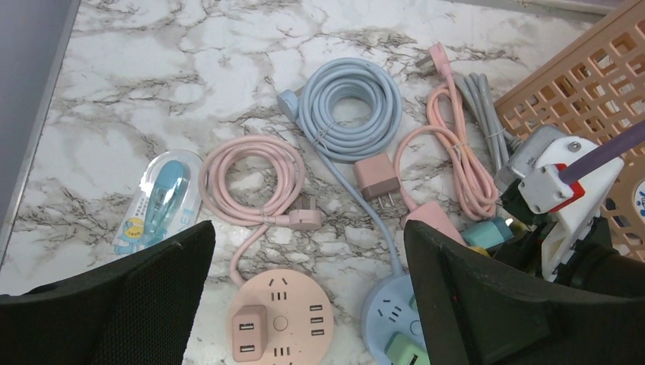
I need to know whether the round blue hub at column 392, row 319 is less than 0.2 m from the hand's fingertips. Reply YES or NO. NO
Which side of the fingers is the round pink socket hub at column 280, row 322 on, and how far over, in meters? The horizontal offset in the image from the tool tip to the round pink socket hub at column 280, row 322 is 0.038 m to the left.
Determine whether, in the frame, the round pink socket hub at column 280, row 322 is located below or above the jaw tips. In the frame, the round pink socket hub at column 280, row 322 is below the jaw tips.
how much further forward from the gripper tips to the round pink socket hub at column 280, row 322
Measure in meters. To be level with the round pink socket hub at column 280, row 322, the gripper must still advance 0.026 m.
